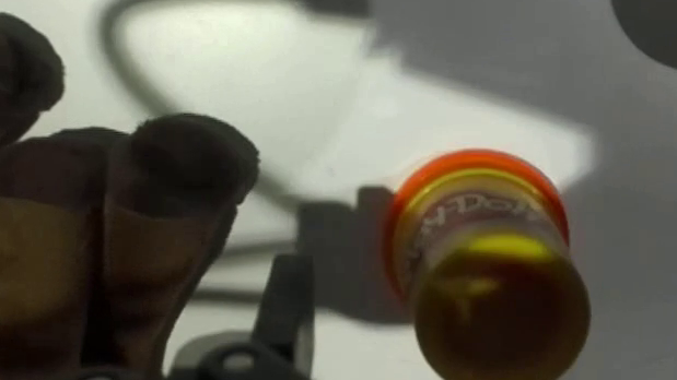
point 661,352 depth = 23.0 centimetres.
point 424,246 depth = 18.0 centimetres.
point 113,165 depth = 20.2 centimetres.
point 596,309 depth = 22.8 centimetres.
